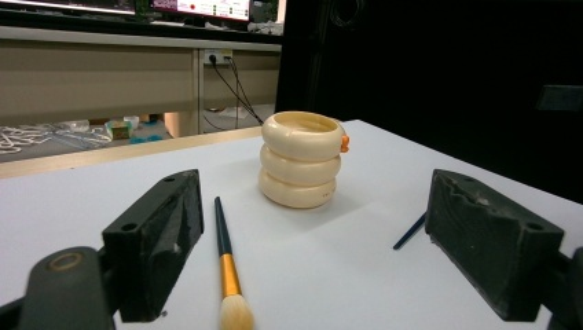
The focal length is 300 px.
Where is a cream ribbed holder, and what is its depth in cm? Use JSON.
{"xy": [307, 140], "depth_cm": 32.5}
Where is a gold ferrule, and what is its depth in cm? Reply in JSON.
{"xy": [231, 288], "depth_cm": 24.2}
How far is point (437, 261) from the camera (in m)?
0.313
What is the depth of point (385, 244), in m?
0.329
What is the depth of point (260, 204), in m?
0.372
